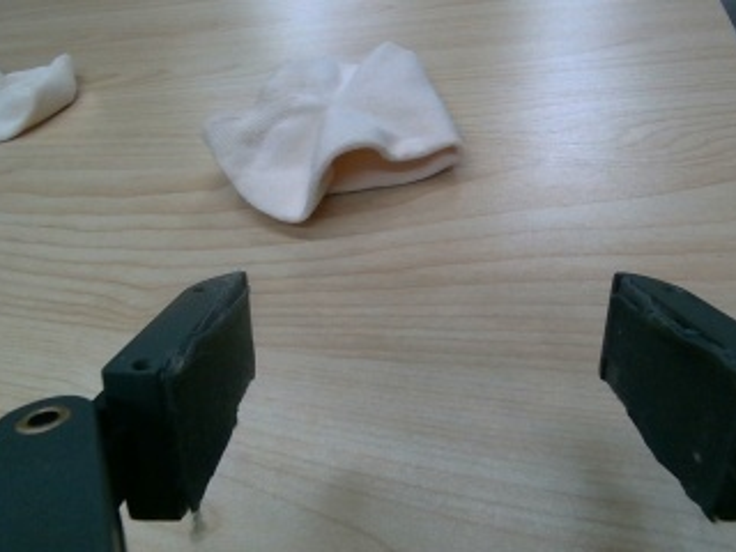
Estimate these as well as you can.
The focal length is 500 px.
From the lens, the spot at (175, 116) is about 26.1cm away.
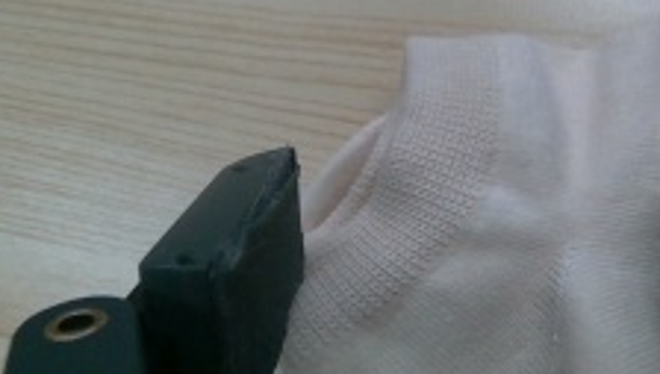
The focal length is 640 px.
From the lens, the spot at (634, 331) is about 8.3cm away.
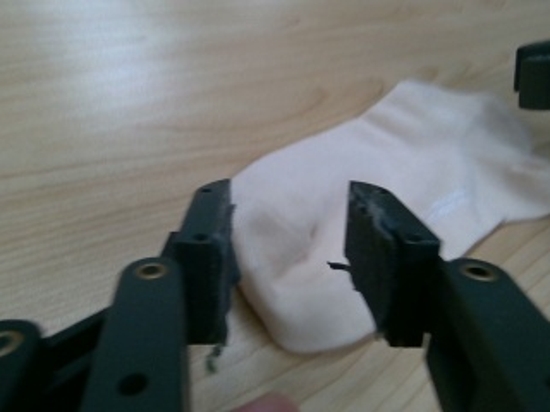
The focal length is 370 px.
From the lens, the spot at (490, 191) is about 18.8cm away.
